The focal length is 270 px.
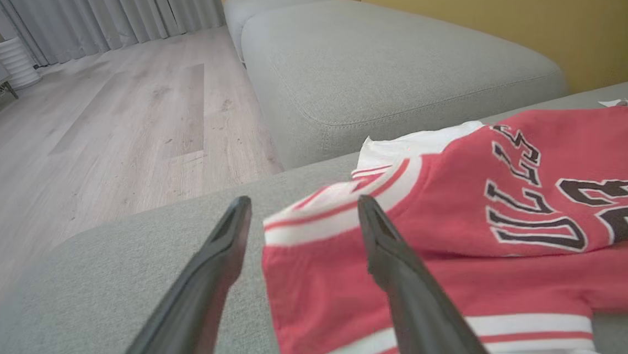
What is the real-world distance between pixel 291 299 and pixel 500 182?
0.523 feet

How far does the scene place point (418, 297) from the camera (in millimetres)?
66

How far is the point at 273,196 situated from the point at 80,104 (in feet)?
6.431

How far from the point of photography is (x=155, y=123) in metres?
1.246

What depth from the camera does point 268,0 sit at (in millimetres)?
1433

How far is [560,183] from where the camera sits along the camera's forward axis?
0.212 metres

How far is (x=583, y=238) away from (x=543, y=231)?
0.023 meters

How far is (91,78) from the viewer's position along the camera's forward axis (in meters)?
1.989

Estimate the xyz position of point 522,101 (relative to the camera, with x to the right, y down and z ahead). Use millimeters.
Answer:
(374, -136, 488)

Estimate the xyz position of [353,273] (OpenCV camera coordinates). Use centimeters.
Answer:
(2.1, 5.3, 14.6)

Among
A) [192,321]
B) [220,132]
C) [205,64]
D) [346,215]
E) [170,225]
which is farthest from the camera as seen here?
[205,64]

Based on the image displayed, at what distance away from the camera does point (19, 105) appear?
5.619 ft

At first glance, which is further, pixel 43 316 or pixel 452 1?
pixel 452 1

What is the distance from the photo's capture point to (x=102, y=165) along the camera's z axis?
101.8cm

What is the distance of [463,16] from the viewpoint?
2.540 feet

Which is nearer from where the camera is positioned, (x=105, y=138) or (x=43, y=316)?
(x=43, y=316)

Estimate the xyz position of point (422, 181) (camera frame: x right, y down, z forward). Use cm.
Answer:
(6.5, 0.3, 16.4)

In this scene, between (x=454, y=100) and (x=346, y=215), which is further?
(x=454, y=100)

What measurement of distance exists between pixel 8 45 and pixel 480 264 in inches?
125.32

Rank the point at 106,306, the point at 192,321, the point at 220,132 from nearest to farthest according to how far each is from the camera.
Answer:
the point at 192,321
the point at 106,306
the point at 220,132

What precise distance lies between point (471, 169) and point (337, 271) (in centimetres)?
10.9

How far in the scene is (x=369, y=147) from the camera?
32.8 cm

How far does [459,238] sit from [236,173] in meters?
0.819
